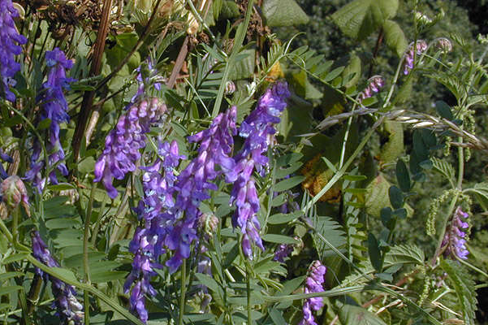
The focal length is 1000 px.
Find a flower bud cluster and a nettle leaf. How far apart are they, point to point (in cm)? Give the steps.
Flower bud cluster: at (63, 314), depth ≈ 43.3 cm
Nettle leaf: at (462, 288), depth ≈ 40.6 cm
Offset across the image ≈ 16.5 cm
Depth offset = 43.3 - 40.6 = 2.7 cm
Straight-line distance = √(offset across the image² + depth offset²) = √(16.5² + 2.7²) = 16.7 cm
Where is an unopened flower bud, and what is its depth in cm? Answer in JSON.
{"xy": [13, 196], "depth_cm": 37.9}
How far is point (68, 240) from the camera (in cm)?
42.6
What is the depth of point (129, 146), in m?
0.42
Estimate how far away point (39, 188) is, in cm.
42.6
